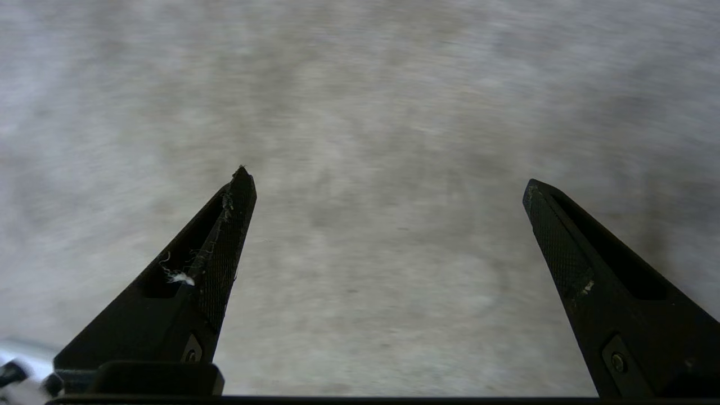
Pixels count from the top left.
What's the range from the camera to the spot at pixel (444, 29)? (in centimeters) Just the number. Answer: 23.7
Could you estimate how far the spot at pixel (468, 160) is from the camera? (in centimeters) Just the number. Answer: 26.9
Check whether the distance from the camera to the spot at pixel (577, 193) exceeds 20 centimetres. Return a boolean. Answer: true
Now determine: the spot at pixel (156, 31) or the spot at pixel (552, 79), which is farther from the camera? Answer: spot at pixel (156, 31)
